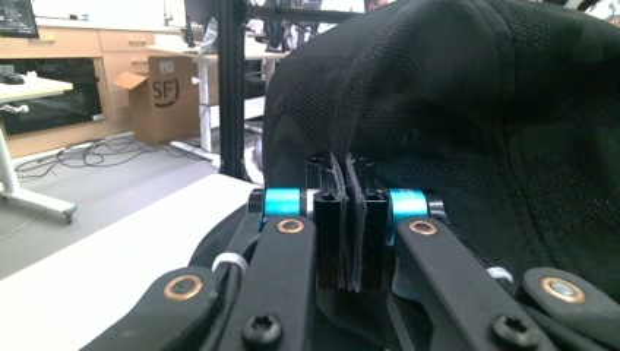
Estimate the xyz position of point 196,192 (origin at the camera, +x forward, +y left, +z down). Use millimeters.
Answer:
(630, 225, 33)

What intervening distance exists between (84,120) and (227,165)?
62.56 inches

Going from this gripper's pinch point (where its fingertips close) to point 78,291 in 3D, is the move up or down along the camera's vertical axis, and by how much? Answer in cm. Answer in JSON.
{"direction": "down", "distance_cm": 13.2}

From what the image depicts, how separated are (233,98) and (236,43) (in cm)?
20.7

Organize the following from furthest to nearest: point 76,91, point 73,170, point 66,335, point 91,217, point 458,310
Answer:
point 76,91, point 73,170, point 91,217, point 66,335, point 458,310

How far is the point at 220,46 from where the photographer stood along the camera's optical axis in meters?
1.193

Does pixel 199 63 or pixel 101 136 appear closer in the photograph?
pixel 199 63

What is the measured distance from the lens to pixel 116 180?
1.865 meters

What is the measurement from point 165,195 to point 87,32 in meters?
1.309

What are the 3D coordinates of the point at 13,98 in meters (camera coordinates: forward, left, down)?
(1.122, 1.054, -0.274)

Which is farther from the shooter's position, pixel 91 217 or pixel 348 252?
pixel 91 217

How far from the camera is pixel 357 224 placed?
90 millimetres

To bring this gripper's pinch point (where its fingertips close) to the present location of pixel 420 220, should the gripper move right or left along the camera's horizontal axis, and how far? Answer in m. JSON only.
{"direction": "right", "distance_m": 0.018}

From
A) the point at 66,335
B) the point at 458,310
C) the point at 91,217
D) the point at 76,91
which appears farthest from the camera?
the point at 76,91

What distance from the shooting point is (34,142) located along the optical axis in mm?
2027

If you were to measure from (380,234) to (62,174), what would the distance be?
2314mm

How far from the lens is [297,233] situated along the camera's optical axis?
0.242 feet

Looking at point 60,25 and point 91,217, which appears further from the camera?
point 60,25

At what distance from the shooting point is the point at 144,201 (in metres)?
1.701

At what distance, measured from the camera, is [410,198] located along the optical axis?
9.1 cm

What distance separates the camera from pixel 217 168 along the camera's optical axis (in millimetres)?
2153

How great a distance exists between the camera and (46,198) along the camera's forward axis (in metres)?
1.504

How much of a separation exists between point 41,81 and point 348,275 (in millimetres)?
1693

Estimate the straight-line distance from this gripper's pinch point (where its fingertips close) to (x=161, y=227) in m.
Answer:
0.473

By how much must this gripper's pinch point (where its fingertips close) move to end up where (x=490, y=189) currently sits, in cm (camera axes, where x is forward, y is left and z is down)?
(2.0, -6.7, -0.2)

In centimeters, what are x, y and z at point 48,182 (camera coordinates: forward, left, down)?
(178.0, 147.8, 3.6)

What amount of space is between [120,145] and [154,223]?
2185mm
